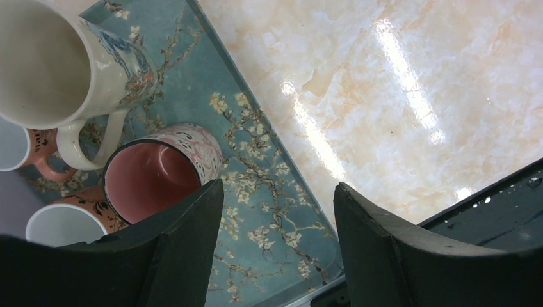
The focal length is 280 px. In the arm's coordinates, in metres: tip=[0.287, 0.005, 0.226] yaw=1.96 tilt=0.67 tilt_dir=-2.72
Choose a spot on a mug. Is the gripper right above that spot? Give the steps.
Mug: at (78, 75)
Where the gripper would land: (279, 137)
Gap right in the image ≈ -0.213 m
Gap up in the image ≈ 0.072 m
Image right, in the arm's axes = (cos(yaw), sin(yaw)) = (cos(1.96), sin(1.96)) = (-0.379, 0.925)
Image up, in the arm's axes = (-sin(yaw), cos(yaw)) = (-0.925, -0.379)
Move = gap right · image right + gap up · image up = -0.213 · (-0.379, 0.925) + 0.072 · (-0.925, -0.379) = (0.014, -0.224) m
New position = tip + move = (0.287, 0.005) + (0.014, -0.224) = (0.301, -0.219) m
Distance to move = √(0.014² + (-0.224)²) = 0.224 m
Lined up (within 0.02 m)? 0.224 ≥ 0.02, so no
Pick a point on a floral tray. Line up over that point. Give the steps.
Floral tray: at (278, 258)
Where the gripper would land: (279, 137)
Gap right in the image ≈ 0.000 m
Gap up in the image ≈ -0.174 m
Image right, in the arm's axes = (cos(yaw), sin(yaw)) = (cos(1.96), sin(1.96)) = (-0.379, 0.925)
Image up, in the arm's axes = (-sin(yaw), cos(yaw)) = (-0.925, -0.379)
Move = gap right · image right + gap up · image up = 0.000 · (-0.379, 0.925) + (-0.174) · (-0.925, -0.379) = (0.161, 0.066) m
New position = tip + move = (0.287, 0.005) + (0.161, 0.066) = (0.448, 0.071) m
Distance to move = √(0.161² + 0.066²) = 0.174 m
Already lined up (within 0.02 m)? 0.174 ≥ 0.02, so no
